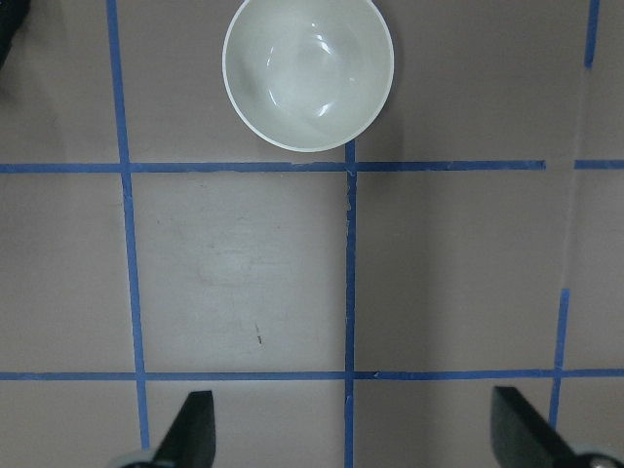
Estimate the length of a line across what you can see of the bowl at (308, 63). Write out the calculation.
Actual size ≈ 15.3 cm
Opposite edges: (223, 76), (392, 76)
Size in pixels = 392 - 223 = 169 px
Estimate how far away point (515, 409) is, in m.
0.125
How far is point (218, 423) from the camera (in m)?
0.559
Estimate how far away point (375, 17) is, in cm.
41.4
